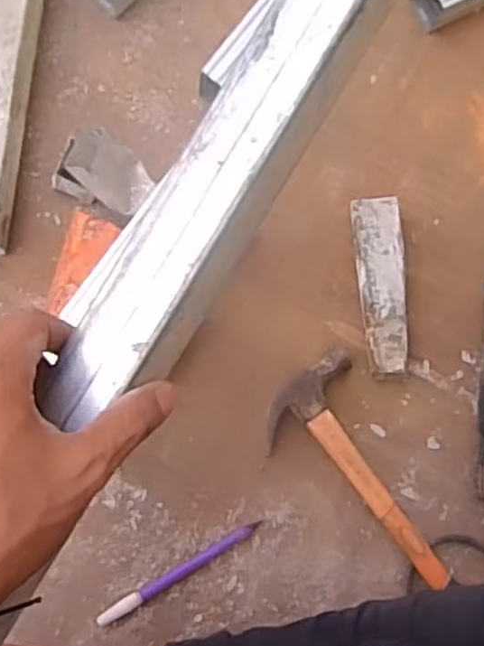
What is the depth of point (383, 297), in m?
0.583
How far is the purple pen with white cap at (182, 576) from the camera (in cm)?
57.4
